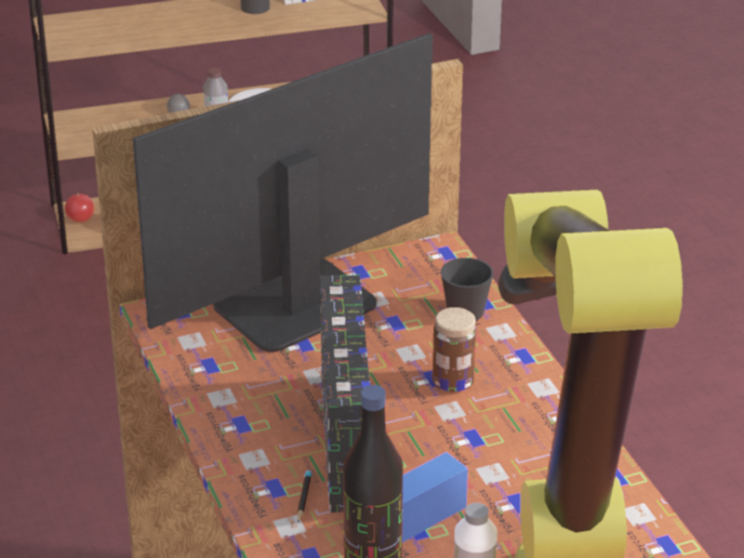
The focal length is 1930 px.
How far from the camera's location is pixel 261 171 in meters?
2.86

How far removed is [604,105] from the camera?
207.45 inches

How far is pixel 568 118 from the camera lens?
17.095ft

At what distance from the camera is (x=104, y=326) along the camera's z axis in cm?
442.4

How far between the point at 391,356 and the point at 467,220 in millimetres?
1888

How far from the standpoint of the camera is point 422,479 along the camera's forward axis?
2.59 m

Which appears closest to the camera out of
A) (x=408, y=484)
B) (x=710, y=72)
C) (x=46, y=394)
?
(x=408, y=484)

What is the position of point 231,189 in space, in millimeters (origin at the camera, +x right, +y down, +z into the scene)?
(-207, -132, 2838)

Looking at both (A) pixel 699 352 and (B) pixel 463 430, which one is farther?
(A) pixel 699 352

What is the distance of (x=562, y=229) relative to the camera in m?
2.31

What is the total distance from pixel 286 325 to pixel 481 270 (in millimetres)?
316

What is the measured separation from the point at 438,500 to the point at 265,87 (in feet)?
7.74

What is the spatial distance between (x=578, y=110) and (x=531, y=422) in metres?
2.55

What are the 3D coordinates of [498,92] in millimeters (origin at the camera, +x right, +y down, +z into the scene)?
(350, -514, 5328)

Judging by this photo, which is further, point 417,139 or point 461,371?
point 417,139

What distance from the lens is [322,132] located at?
2.90 meters

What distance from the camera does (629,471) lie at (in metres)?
2.72
